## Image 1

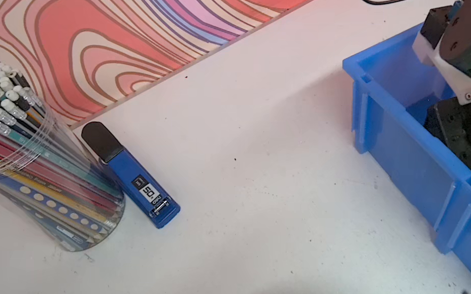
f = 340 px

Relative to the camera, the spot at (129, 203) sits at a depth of 44.8 cm.
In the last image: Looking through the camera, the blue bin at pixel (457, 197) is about 25.3 cm away.
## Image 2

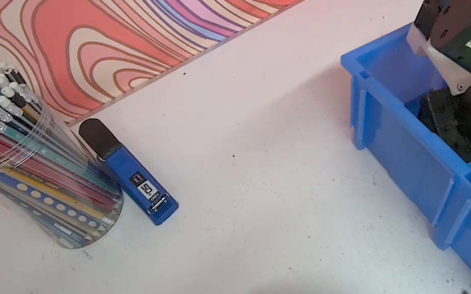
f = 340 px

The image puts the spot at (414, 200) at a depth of 34.4 cm.
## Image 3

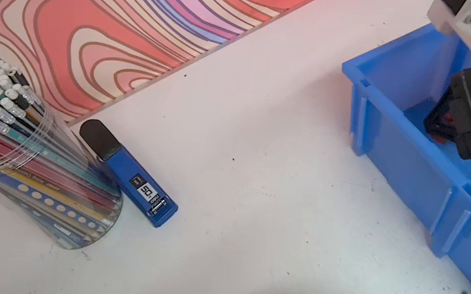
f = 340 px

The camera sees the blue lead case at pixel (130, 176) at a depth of 41.3 cm.
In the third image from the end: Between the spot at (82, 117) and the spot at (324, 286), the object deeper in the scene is the spot at (82, 117).
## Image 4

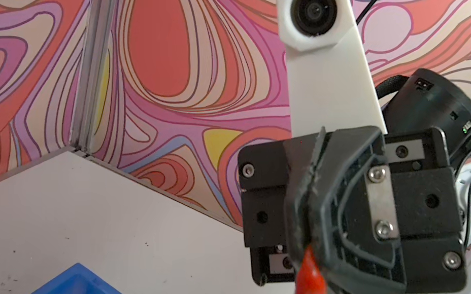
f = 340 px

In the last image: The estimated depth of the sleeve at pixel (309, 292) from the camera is 8.9 cm.
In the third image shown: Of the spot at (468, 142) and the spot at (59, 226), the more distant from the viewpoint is the spot at (59, 226).
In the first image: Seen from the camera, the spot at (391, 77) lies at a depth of 37.5 cm.
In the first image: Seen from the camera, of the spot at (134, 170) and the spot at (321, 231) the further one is the spot at (134, 170).
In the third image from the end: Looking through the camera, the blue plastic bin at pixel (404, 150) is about 31.3 cm away.
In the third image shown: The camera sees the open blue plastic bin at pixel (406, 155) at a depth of 31.0 cm.
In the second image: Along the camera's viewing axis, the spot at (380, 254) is 33.0 cm out.
